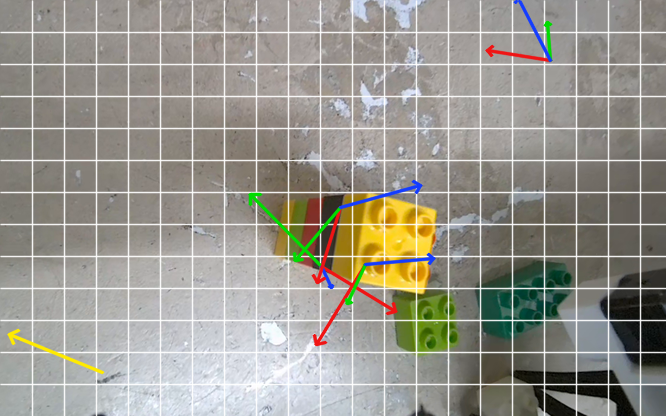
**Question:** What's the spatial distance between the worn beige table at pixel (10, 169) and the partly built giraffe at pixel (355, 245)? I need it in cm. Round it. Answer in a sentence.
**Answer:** The distance from the worn beige table at pixel (10, 169) to the partly built giraffe at pixel (355, 245) is 17cm.

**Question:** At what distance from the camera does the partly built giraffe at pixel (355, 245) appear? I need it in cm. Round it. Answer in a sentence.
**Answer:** Looking through the camera, the partly built giraffe at pixel (355, 245) is about 15cm away.

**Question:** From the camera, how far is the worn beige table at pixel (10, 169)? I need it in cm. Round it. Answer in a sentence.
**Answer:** In this image, the depth of the worn beige table at pixel (10, 169) is roughly 17cm.

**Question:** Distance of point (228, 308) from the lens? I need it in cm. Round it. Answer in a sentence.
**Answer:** Seen from the camera, point (228, 308) lies at a depth of 22cm.

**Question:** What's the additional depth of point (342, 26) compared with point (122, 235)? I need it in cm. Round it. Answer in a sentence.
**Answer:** From the viewpoint, point (342, 26) is farther than point (122, 235) by approximately 6cm.

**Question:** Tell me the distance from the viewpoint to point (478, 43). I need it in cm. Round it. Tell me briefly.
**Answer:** Measured from the camera, point (478, 43) is 31cm away.

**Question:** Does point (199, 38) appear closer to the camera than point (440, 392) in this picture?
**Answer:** Yes

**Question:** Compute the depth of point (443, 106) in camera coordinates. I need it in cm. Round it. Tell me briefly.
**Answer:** Point (443, 106) lies at roughly 29cm from the camera.

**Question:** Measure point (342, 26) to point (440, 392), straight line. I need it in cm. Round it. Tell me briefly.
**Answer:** Between point (342, 26) and point (440, 392), the distance is 24cm.

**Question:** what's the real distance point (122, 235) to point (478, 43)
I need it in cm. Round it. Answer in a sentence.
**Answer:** The vector from point (122, 235) to point (478, 43) has a length of 27cm.

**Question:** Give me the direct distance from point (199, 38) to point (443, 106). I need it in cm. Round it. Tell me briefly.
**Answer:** distance from point (199, 38) to point (443, 106) is roughly 17cm

